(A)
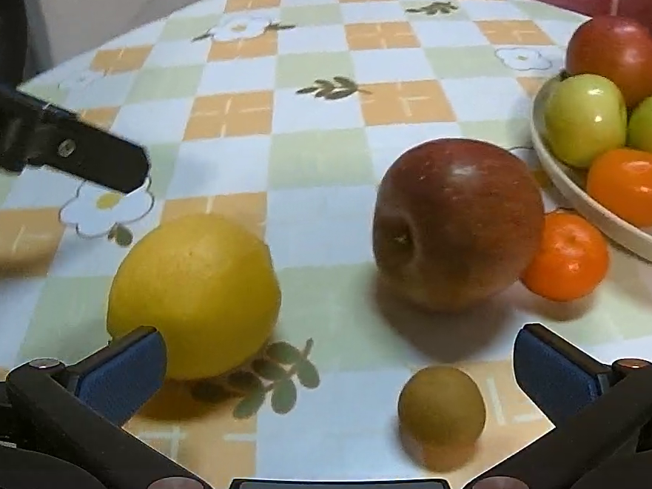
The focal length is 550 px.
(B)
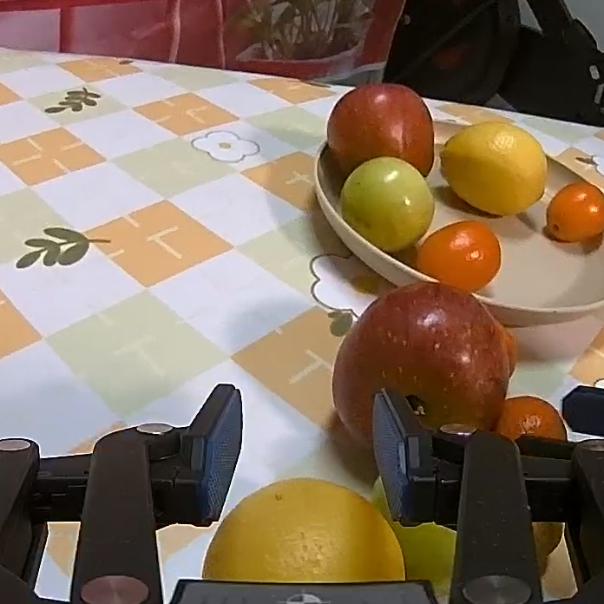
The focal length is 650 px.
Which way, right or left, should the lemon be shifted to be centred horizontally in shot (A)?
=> Right
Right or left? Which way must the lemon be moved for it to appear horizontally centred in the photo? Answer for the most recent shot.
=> Left
